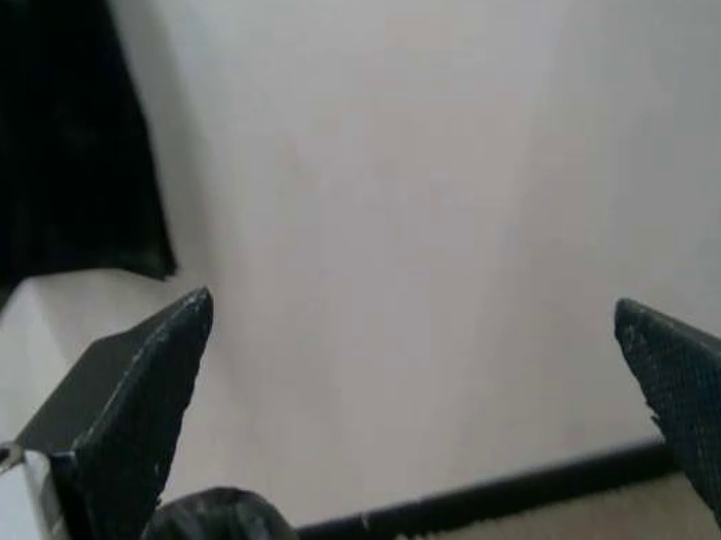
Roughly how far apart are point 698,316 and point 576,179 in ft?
0.729

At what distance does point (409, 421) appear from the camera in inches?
23.57

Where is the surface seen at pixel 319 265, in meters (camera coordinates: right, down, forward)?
(-0.049, -0.004, 0.540)

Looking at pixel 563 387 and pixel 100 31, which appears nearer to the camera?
pixel 100 31

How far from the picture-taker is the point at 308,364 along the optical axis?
22.61 inches

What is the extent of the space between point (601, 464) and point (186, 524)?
1.775 feet

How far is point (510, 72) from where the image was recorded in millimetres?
479

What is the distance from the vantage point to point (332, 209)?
52.0 cm

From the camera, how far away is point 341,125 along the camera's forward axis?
49.3 cm

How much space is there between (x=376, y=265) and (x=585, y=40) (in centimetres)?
28.5

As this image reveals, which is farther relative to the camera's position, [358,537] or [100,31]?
[358,537]

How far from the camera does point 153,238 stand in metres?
0.457

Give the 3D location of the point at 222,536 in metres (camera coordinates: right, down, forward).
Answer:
(-0.122, 0.176, 0.387)

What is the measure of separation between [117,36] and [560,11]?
0.429 meters

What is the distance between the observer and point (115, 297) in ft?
1.791

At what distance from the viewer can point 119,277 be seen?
54.0cm

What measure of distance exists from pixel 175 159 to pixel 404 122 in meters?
0.256

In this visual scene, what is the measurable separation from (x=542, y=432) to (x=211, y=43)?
0.544m

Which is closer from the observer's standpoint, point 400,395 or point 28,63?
point 28,63

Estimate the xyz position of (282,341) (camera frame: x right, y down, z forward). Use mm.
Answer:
(-99, 68, 565)

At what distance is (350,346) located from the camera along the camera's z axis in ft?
1.867
